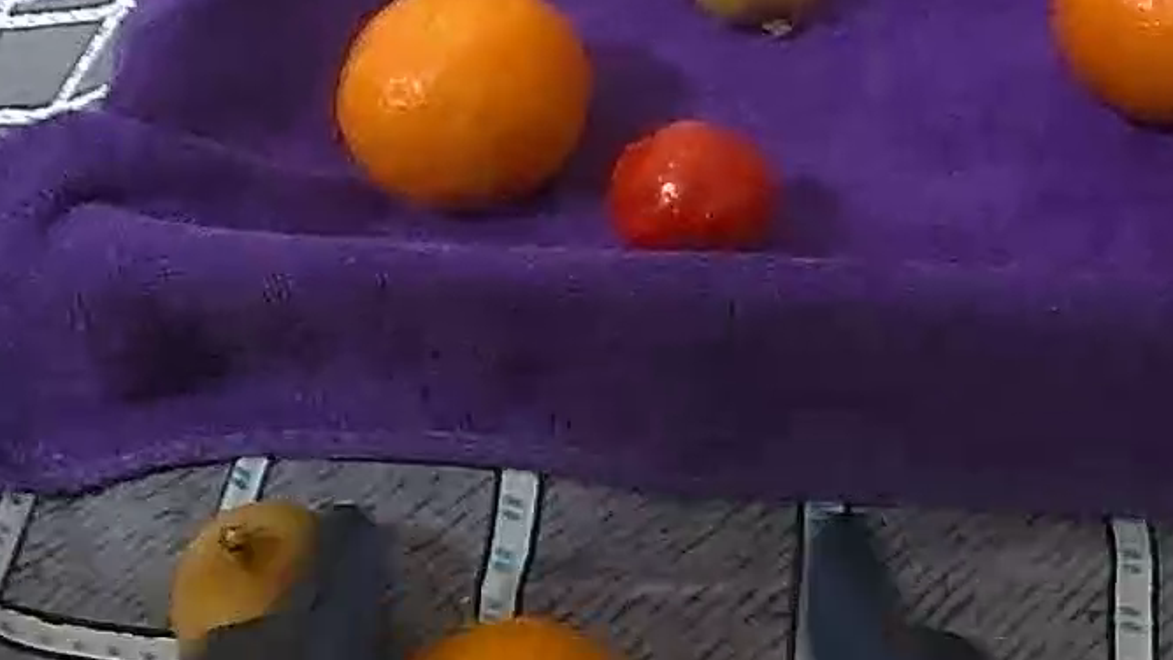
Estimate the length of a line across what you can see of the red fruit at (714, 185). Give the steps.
Physical size: about 2.4 cm
Opposite edges: (608, 185), (775, 185)
Size in the image = 775 - 608 = 167 px
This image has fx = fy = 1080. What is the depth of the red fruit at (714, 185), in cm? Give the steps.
Depth = focal length * physical size / size in the image = 1080 * 2.4 / 167 = 15.5 cm
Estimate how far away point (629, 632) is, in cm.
13.2
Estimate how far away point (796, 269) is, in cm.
12.2
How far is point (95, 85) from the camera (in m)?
0.225
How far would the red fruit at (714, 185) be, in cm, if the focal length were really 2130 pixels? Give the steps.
Depth = focal length * physical size / size in the image = 2130 * 2.4 / 167 = 30.6 cm
